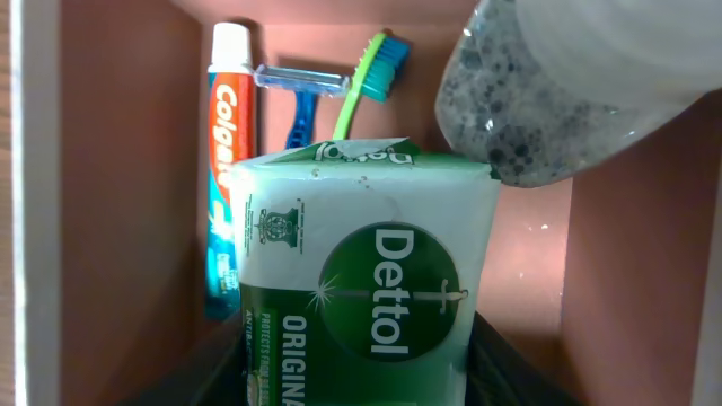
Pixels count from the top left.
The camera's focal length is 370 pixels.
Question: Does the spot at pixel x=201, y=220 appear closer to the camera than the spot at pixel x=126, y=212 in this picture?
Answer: No

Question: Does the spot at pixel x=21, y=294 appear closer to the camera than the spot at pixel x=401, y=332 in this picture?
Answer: No

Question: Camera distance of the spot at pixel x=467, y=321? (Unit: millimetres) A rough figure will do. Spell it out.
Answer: Seventy-two millimetres

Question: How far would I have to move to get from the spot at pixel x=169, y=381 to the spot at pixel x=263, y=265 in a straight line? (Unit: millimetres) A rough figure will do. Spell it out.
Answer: Twenty-four millimetres

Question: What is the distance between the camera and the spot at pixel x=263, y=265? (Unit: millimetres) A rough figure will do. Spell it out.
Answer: Seventy millimetres

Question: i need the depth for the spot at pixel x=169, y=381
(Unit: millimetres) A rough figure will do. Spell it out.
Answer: Fifty-seven millimetres

